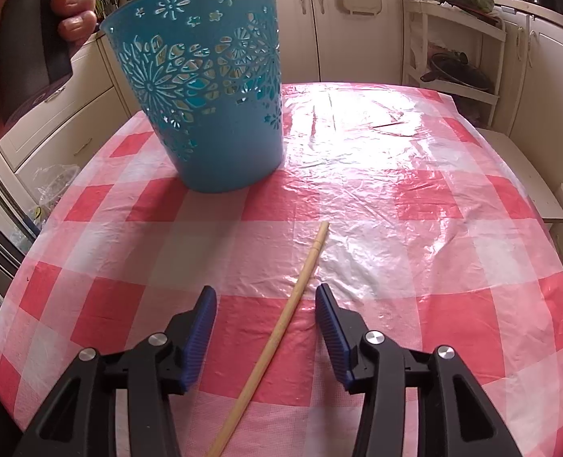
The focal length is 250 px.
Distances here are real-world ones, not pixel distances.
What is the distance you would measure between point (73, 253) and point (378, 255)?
0.250 meters

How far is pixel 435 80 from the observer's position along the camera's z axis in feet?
1.942

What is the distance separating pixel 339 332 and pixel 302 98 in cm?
30.3

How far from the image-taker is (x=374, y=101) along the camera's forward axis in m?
0.276

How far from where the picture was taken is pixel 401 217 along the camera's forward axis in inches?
6.13

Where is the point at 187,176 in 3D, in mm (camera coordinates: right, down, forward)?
(-76, -43, 188)

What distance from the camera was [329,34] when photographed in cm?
76.1

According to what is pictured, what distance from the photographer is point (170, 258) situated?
0.513 ft

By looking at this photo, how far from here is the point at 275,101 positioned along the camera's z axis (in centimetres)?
16.4

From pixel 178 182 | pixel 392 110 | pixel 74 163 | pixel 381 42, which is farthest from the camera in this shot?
pixel 74 163

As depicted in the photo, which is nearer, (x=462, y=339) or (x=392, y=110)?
(x=462, y=339)

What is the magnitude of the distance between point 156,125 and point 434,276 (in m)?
0.207

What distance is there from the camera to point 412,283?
12.4 centimetres

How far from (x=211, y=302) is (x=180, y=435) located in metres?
0.074

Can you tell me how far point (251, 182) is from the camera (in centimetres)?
19.5

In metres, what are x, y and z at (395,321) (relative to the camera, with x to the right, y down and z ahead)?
(0.059, 0.047, 0.112)

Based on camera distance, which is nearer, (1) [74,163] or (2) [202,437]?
(2) [202,437]

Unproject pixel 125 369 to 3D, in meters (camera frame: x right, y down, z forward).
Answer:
(-0.052, 0.047, 0.061)

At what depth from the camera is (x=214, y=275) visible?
145mm

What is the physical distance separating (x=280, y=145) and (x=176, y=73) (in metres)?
0.106

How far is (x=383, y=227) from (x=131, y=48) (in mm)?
193

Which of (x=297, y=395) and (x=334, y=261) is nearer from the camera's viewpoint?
(x=297, y=395)

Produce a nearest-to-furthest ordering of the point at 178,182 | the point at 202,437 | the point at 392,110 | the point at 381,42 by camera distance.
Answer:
1. the point at 202,437
2. the point at 178,182
3. the point at 392,110
4. the point at 381,42
